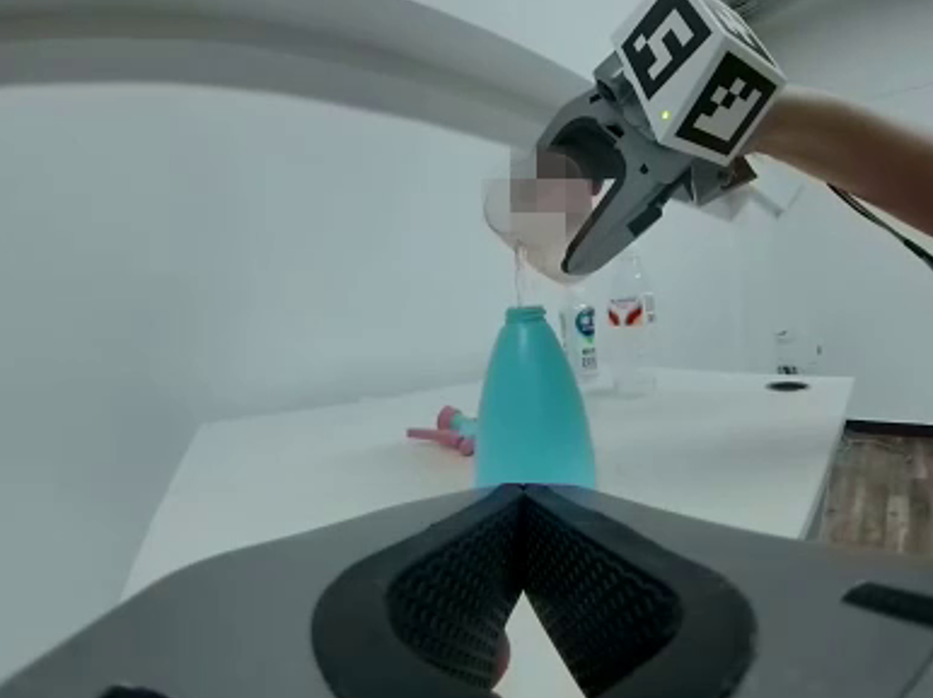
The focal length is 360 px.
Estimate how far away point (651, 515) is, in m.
0.090
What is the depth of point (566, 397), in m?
0.221
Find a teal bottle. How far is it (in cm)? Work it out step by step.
Location: (535, 435)
Edge pixels: (482, 397), (581, 397)
Span in the image = 581 - 482 = 99 px
Physical span ≈ 6.2 cm
Distance = focal length × physical span / span in the image = 360 × 6.2 / 99 = 22.5 cm
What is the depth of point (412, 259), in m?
0.699
